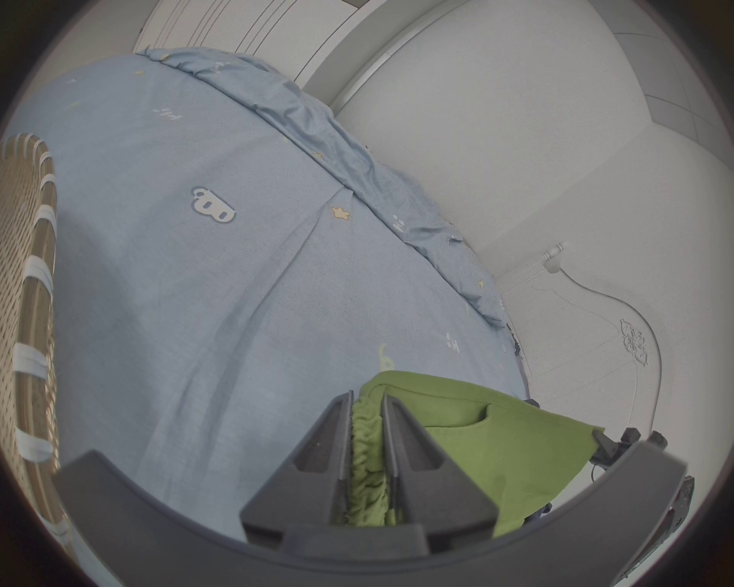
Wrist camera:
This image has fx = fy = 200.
(1) Looking at this photo, what's the depth of pixel x=342, y=145 in inches? Tell me briefly.
Solution: Estimated at 14.7 inches.
(2) So how far away from us is pixel x=321, y=264 in this picture in inches? Tell me briefly.
Solution: 8.3 inches.
(3) What distance separates pixel x=304, y=318 from the camera in inches? Answer in a sentence.
Solution: It's 6.4 inches away.
(4) Compare pixel x=527, y=192 with pixel x=320, y=214: which one is closer to the camera? Answer in a sentence.
Solution: It looks like pixel x=320, y=214 is nearer.
